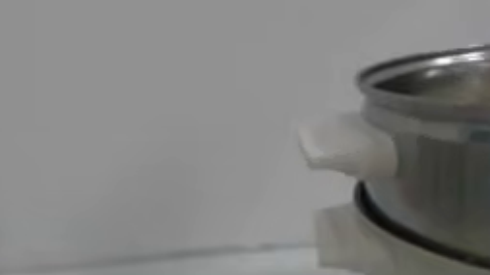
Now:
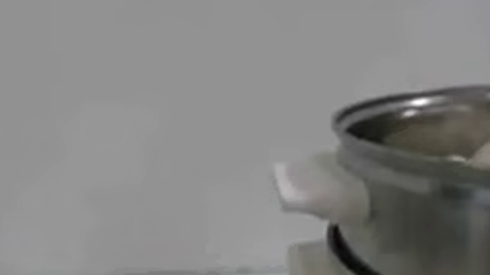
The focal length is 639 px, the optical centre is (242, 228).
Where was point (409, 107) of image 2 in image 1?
[433, 66]
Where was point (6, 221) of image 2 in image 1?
[29, 206]
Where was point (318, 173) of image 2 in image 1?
[344, 130]
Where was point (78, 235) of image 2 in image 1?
[100, 217]
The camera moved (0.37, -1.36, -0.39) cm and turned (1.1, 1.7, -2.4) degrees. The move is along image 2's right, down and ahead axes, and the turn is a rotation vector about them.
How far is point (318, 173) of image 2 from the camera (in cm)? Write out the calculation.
Match in image 1: (344, 130)
Lens distortion: small
Corrected for the turn = (344, 130) rotated by (-1.1, -1.7, 2.4) degrees = (328, 147)
Parallax in y = 147 − 173 = -26 px
Pixels from centre = 147 − 228 = -81 px
Depth = (focal length × move down − pixels from centre × move ahead) ÷ parallax = (639 × (-1.36) − (-81) × (-0.39)) ÷ (-26) = (-869.04 − 31.59) ÷ (-26) = -900.63 ÷ (-26) = 34.6 cm
